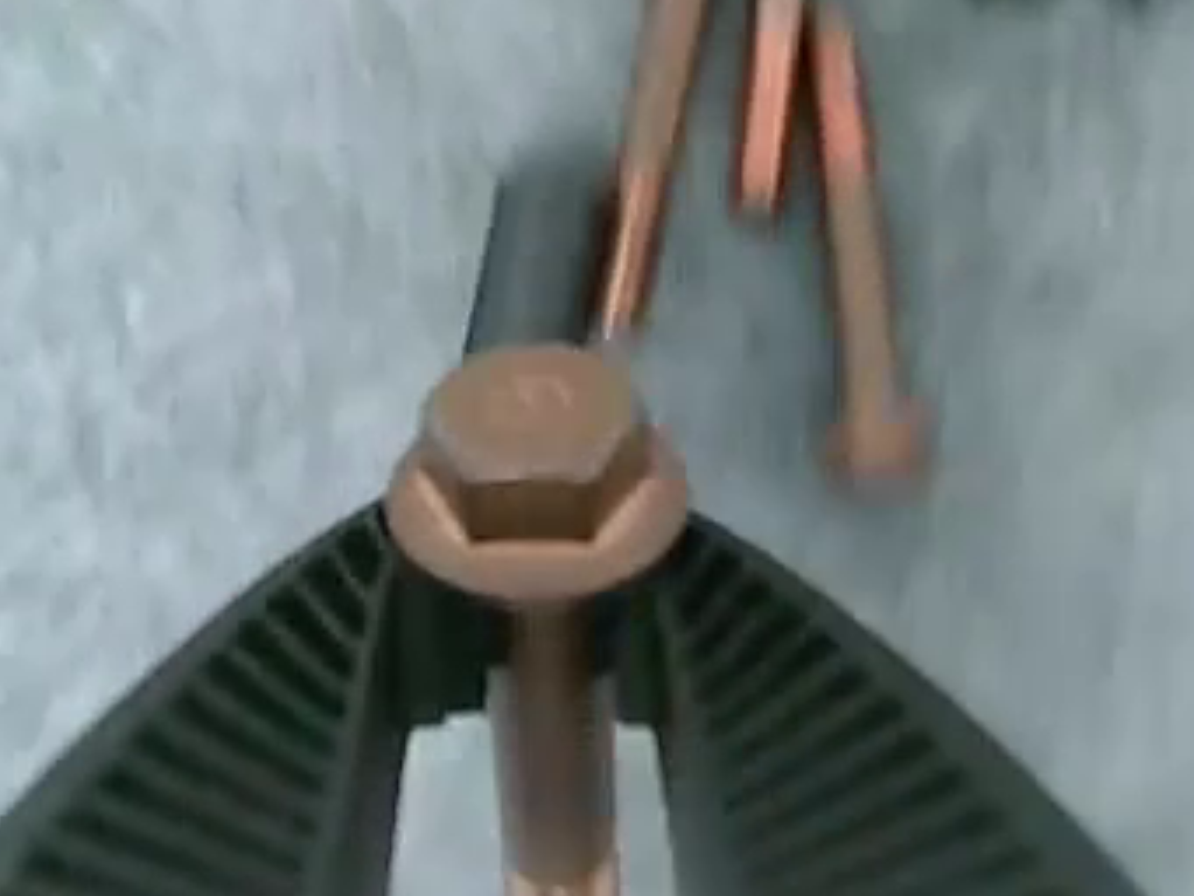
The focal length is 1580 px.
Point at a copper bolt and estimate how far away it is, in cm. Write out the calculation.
Pixel: (877, 449)
Edge pixels: (863, 90), (880, 486)
Apparent size = √((880 − 863)² + (486 − 90)²) = 396 px
Physical size ≈ 6.4 cm
Distance = focal length × physical size / apparent size = 1580 × 6.4 / 396 = 25.5 cm
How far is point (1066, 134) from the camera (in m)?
0.263
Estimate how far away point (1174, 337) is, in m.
0.258
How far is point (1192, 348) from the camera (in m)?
0.258
